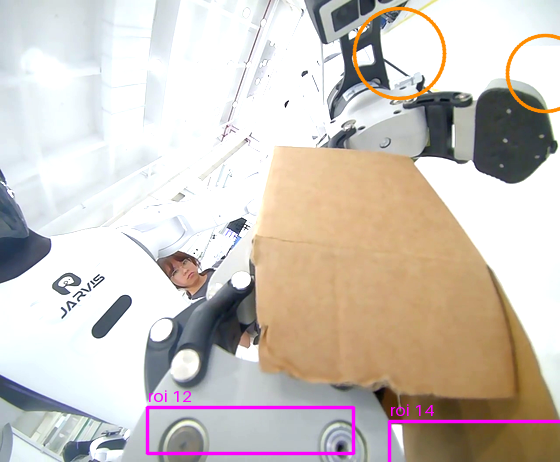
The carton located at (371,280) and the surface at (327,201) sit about 0.036 m from each other.
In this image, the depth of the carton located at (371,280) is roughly 0.058 m.
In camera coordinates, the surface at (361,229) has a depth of 0.072 m.
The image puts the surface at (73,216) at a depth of 3.985 m.
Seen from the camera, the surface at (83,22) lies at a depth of 2.797 m.
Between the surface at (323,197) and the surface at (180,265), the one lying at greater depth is the surface at (180,265).
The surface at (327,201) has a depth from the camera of 0.084 m.
